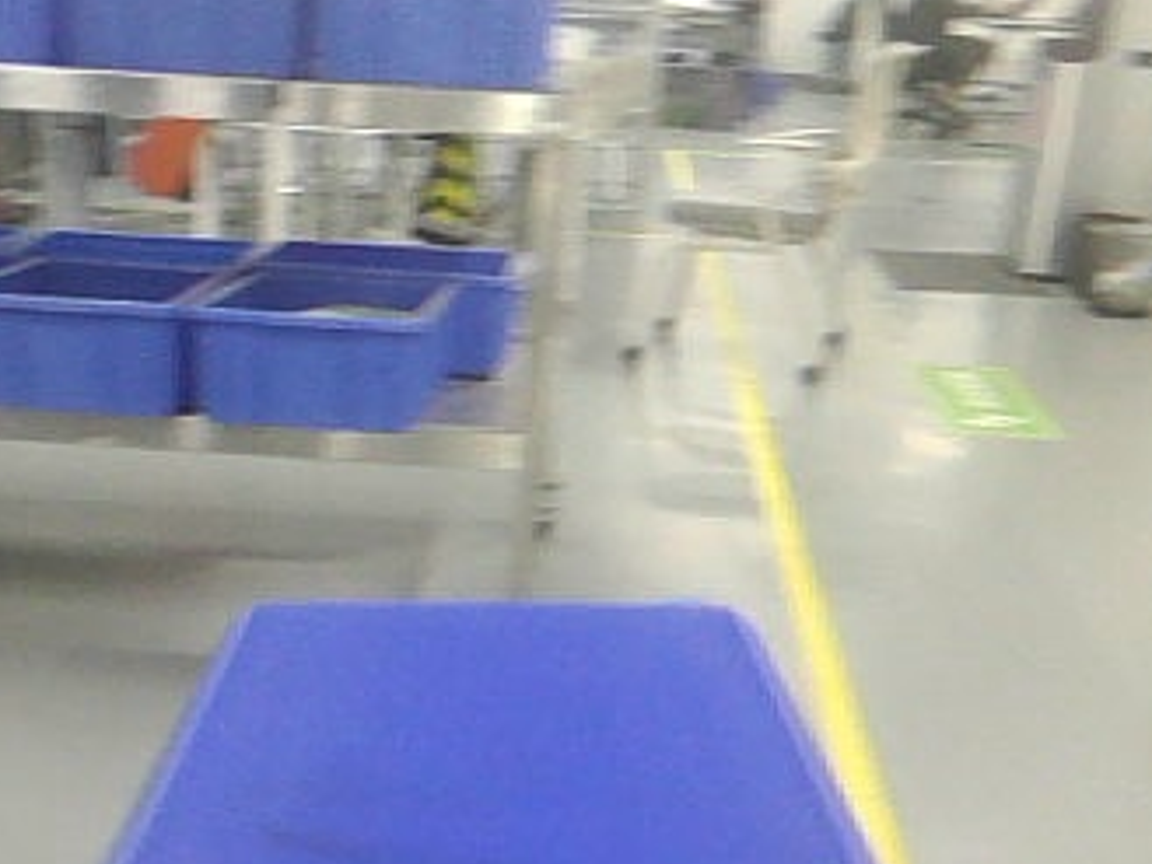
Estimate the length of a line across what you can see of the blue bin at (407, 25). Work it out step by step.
Physical size ~ 32.2 cm
Edges: (317, 21), (551, 32)
Size in pixels = sqrt((551 - 317)**2 + (32 - 21)**2) = 234 px
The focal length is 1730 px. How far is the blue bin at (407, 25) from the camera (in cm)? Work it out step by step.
Distance from the camera = focal length * physical size / size in pixels = 1730 * 32.2 / 234 = 238.1 cm
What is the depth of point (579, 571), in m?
3.15
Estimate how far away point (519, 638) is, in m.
0.13
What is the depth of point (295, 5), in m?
2.38
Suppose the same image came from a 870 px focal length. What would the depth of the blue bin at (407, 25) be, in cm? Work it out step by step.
Distance from the camera = focal length * physical size / size in pixels = 870 * 32.2 / 234 = 119.7 cm
